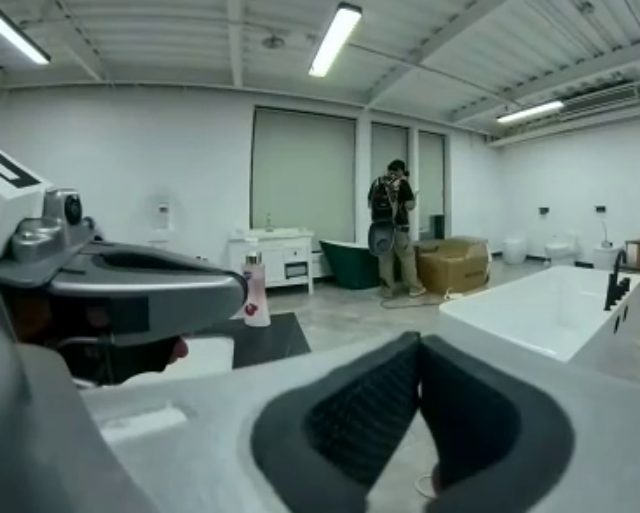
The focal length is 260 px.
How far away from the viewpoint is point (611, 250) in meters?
2.206

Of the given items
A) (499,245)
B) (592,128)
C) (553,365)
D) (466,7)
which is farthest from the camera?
(499,245)

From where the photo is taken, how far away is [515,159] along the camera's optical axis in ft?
13.633

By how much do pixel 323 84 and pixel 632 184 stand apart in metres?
5.028

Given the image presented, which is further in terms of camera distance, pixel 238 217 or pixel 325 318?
pixel 238 217

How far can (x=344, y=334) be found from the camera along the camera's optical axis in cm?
242.7

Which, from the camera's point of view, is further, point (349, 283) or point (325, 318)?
point (349, 283)

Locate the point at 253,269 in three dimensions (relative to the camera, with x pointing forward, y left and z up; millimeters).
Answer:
(810, 191, -39)

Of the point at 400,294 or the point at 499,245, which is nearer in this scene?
the point at 400,294

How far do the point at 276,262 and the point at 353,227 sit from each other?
4.745 ft

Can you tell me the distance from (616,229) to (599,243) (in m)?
0.397

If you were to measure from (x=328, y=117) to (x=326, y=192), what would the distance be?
1.200 meters

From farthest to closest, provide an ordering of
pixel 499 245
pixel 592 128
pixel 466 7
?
1. pixel 499 245
2. pixel 592 128
3. pixel 466 7

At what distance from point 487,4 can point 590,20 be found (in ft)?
3.684

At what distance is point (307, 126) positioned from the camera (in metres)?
3.854

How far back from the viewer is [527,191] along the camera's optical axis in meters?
4.017

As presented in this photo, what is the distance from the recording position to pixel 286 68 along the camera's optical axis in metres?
3.036

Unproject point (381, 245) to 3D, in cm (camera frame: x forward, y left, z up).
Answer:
(299.9, -68.4, 12.0)

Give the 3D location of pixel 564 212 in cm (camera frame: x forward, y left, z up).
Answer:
(329.9, -422.2, 63.3)

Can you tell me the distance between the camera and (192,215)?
3608mm

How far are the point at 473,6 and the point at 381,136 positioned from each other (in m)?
2.789

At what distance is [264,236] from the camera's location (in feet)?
11.117

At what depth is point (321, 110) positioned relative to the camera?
3.774 meters
